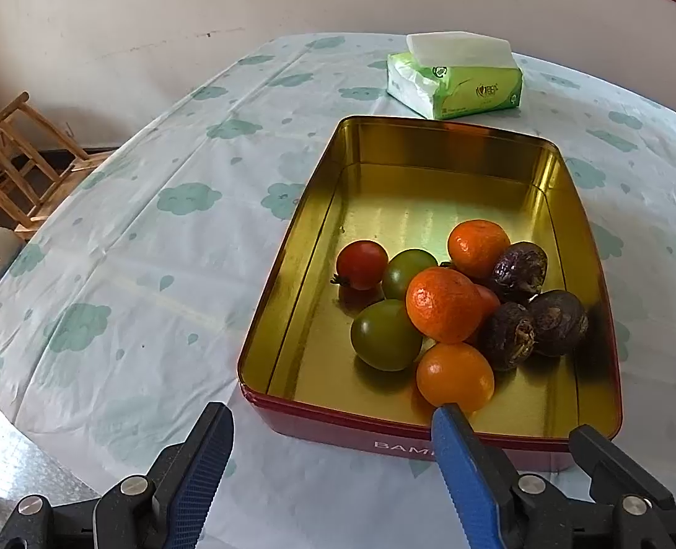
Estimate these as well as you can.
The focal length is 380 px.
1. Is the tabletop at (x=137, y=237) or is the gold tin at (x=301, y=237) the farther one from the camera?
tabletop
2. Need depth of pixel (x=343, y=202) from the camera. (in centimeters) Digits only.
29.5
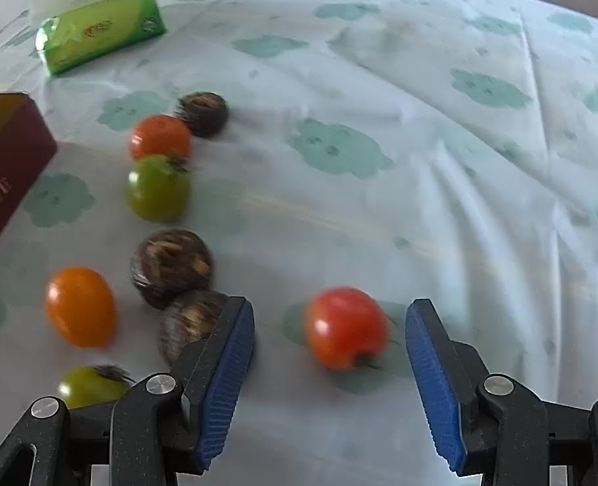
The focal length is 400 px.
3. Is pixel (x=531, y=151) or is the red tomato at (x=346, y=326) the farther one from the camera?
pixel (x=531, y=151)
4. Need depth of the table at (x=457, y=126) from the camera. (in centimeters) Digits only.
22.8
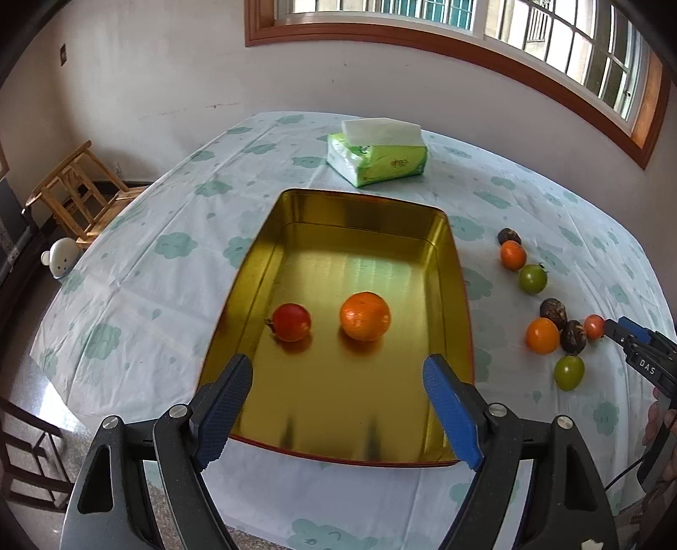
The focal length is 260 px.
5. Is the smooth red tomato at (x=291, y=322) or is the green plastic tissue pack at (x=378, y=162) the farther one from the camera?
green plastic tissue pack
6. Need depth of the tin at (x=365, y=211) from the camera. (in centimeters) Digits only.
27.5
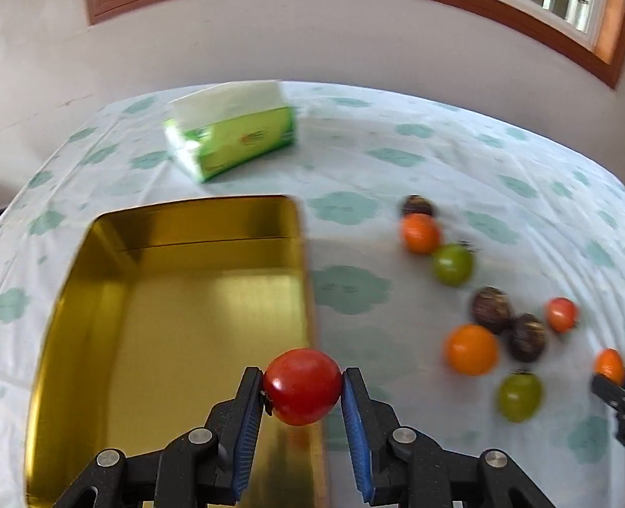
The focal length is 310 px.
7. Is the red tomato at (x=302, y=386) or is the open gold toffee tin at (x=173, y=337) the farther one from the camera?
open gold toffee tin
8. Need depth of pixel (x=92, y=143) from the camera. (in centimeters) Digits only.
41.2
